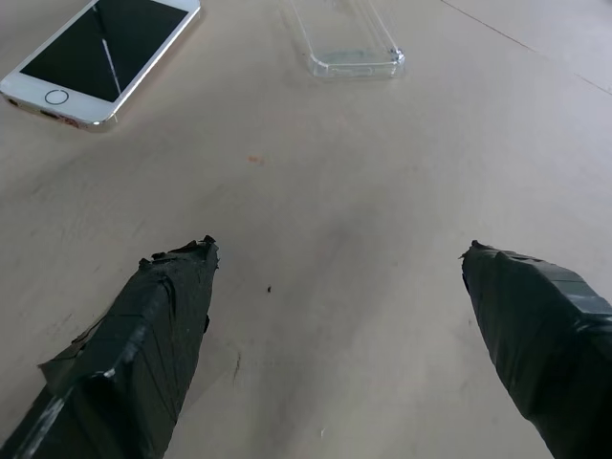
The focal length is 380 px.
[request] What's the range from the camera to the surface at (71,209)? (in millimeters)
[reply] 156 millimeters.
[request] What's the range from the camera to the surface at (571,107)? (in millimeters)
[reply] 245 millimeters.
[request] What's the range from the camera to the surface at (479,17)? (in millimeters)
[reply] 289 millimeters.
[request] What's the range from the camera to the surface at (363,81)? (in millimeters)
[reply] 224 millimeters.
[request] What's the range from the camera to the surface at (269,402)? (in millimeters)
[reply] 126 millimeters.
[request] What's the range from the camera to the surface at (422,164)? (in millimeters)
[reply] 196 millimeters.
